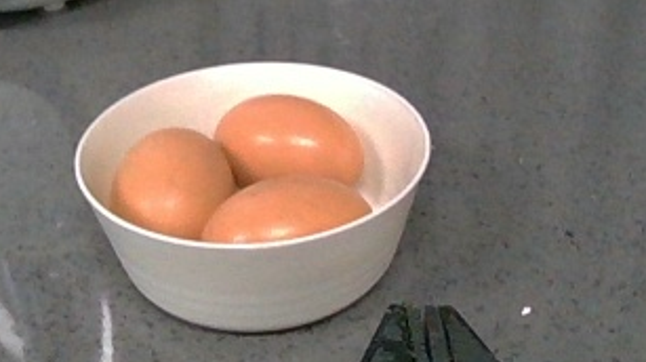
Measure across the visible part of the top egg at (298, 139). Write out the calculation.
True size ~ 5.2 cm
Endpoints: (215, 139), (358, 139)
Apparent size = 358 - 215 = 143 px
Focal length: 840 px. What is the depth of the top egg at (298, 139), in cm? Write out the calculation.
Distance = focal length * true size / apparent size = 840 * 5.2 / 143 = 30.5 cm
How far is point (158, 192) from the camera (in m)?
0.271
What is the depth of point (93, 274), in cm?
29.6
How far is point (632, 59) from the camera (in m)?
0.446
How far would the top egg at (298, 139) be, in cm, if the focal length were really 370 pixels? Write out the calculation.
Distance = focal length * true size / apparent size = 370 * 5.2 / 143 = 13.5 cm
